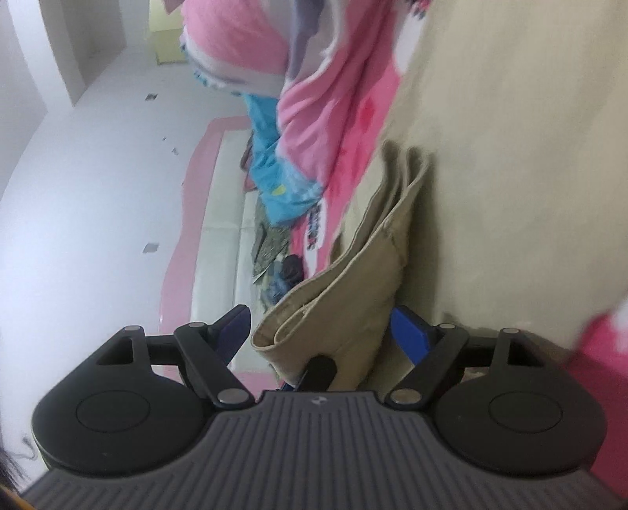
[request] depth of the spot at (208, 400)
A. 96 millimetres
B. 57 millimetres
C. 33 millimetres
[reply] B.
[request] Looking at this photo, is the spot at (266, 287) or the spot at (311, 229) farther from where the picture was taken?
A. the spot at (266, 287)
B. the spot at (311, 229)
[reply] A.
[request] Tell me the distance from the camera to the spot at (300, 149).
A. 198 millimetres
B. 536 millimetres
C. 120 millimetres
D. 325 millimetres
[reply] B.
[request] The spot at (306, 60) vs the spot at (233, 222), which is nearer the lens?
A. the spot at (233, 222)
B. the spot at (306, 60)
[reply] B.
